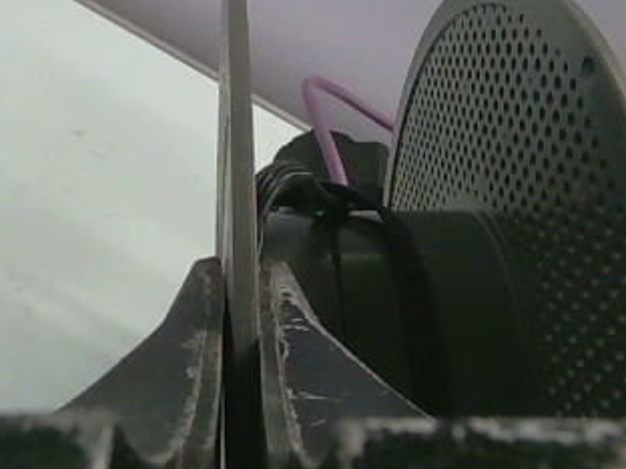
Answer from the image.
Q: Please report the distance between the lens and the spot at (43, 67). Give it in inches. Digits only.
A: 31.7
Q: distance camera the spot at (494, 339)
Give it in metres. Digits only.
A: 0.176
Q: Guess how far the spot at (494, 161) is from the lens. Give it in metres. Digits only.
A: 0.191
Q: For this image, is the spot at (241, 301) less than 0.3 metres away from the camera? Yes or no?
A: Yes
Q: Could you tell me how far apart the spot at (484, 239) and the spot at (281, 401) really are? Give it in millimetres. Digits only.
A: 119
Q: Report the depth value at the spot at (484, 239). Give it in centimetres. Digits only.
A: 19.2
